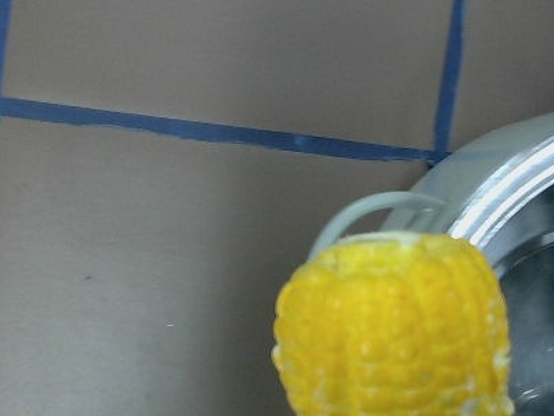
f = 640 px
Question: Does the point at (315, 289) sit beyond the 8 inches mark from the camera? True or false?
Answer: false

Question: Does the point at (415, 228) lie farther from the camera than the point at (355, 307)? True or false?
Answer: true

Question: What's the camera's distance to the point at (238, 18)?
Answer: 14.2 inches

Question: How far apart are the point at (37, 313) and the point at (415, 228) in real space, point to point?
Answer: 8.5 inches

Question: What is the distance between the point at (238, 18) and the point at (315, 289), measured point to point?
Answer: 10.0 inches

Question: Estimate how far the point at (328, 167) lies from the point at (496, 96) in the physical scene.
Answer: 4.1 inches

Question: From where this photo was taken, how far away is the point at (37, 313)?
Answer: 14.2 inches

